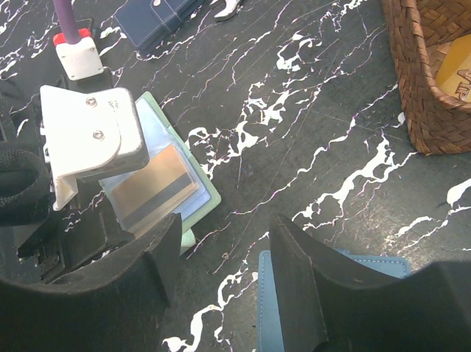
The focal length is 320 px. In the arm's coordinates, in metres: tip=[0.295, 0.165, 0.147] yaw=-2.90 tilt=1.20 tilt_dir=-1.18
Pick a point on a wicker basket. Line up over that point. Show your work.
Wicker basket: at (453, 126)
Going straight down, the gripper lands at: (282, 244)
Gap right in the picture ≈ 0.121 m
Gap up in the picture ≈ 0.061 m
Picture right, in the arm's axes = (cos(yaw), sin(yaw)) = (cos(-2.90), sin(-2.90)) = (-0.971, -0.239)
Picture up, in the arm's axes = (-sin(yaw), cos(yaw)) = (0.239, -0.971)
Move = gap right * picture right + gap up * picture up = 0.121 * (-0.971, -0.239) + 0.061 * (0.239, -0.971) = (-0.103, -0.088) m
New position = tip + move = (0.295, 0.165) + (-0.103, -0.088) = (0.192, 0.077) m
Length of the move = sqrt((-0.103)^2 + (-0.088)^2) = 0.135 m
Lined up before the move (within 0.02 m)? 0.135 >= 0.02, so no
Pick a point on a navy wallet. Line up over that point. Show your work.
Navy wallet: at (151, 18)
Going straight down, the gripper lands at: (282, 244)
Gap right in the picture ≈ -0.130 m
Gap up in the picture ≈ 0.258 m
Picture right, in the arm's axes = (cos(yaw), sin(yaw)) = (cos(-2.90), sin(-2.90)) = (-0.971, -0.239)
Picture up, in the arm's axes = (-sin(yaw), cos(yaw)) = (0.239, -0.971)
Move = gap right * picture right + gap up * picture up = -0.130 * (-0.971, -0.239) + 0.258 * (0.239, -0.971) = (0.188, -0.219) m
New position = tip + move = (0.295, 0.165) + (0.188, -0.219) = (0.483, -0.054) m
Length of the move = sqrt(0.188^2 + (-0.219)^2) = 0.289 m
Lined up before the move (within 0.02 m)? 0.289 >= 0.02, so no
